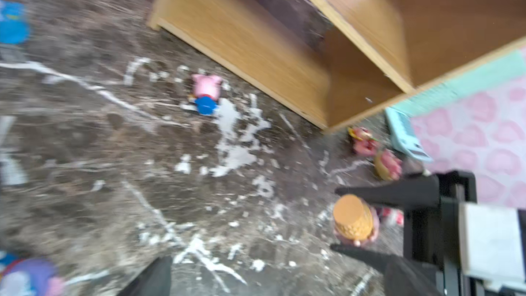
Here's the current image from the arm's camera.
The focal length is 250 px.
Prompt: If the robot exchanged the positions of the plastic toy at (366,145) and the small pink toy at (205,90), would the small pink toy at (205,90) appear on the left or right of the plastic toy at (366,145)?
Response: right

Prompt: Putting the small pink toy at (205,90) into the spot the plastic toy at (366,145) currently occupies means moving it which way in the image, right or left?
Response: right

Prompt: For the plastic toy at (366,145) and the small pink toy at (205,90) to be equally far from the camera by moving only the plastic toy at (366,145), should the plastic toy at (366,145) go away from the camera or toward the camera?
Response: toward the camera

